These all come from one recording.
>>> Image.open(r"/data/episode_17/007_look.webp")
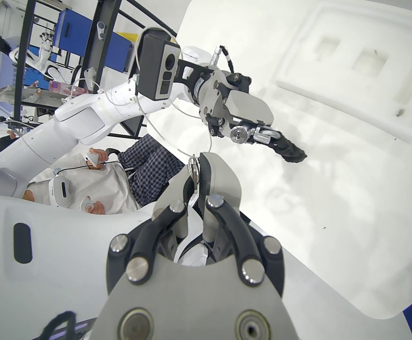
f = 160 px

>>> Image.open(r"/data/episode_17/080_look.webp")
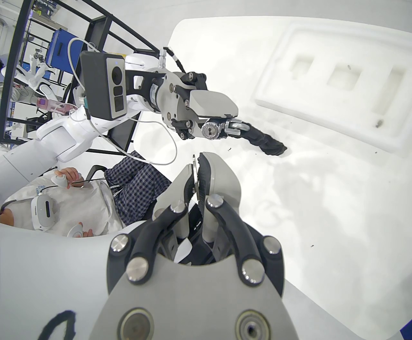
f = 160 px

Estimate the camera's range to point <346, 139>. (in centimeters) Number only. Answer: 30.0
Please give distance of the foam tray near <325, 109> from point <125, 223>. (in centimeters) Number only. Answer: 94.6
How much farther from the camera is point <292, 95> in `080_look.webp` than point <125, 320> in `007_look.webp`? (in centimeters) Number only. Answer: 29.6
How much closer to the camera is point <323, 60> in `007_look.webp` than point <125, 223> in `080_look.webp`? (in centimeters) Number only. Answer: 51.0
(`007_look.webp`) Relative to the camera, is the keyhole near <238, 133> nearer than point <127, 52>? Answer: yes
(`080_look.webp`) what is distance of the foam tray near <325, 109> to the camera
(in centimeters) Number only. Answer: 30.2
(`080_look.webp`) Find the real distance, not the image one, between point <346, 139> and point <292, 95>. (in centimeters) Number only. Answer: 14.5
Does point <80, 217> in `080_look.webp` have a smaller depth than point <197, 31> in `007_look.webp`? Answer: no
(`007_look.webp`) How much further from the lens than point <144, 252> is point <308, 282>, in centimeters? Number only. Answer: 79.5
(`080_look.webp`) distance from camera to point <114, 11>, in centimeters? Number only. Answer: 244.2
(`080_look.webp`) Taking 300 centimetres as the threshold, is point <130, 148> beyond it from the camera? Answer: no
